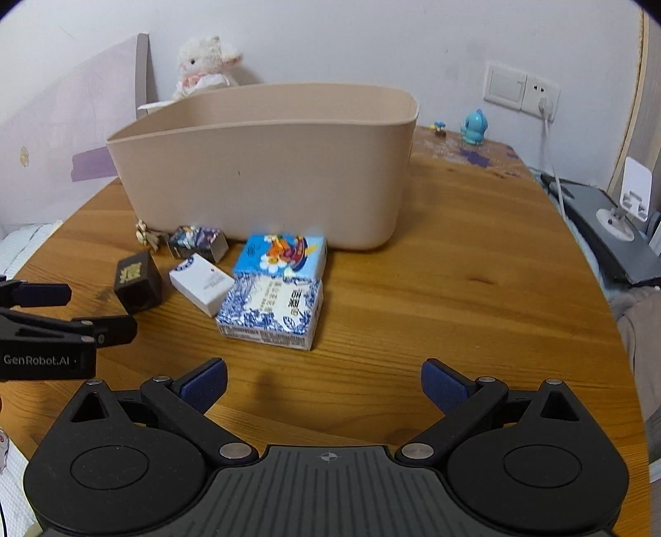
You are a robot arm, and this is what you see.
Judging from the image, how far is the blue figurine @ (x=474, y=128) from the blue-white patterned box @ (x=271, y=308)?
[a] 53.0 centimeters
[b] 84.3 centimeters
Answer: [a] 53.0 centimeters
Guess how far the gold character @ (x=129, y=273) is from the lens.
[a] 21.2 centimeters
[b] 84.4 centimeters
[c] 42.3 centimeters
[d] 10.6 centimeters
Answer: [a] 21.2 centimeters
Is it the case that the spot at pixel (x=480, y=267) is closer to the camera than the beige bin @ (x=269, y=165)?
[a] No
[b] Yes
Answer: [a] No
